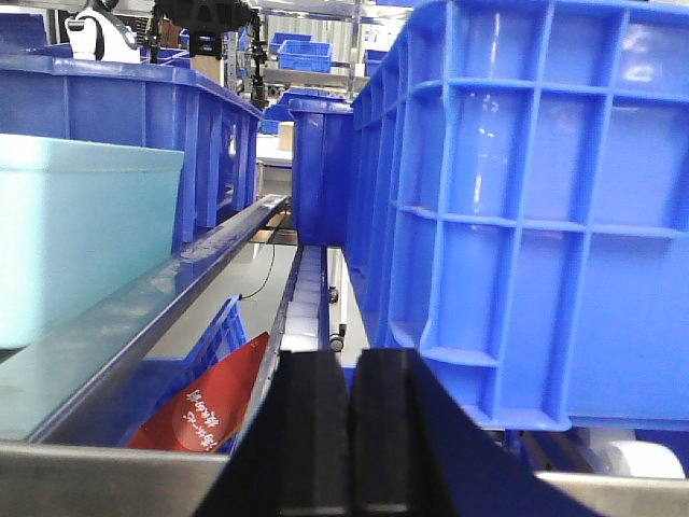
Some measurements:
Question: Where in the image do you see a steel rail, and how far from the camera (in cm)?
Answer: (129, 322), 29.5 centimetres

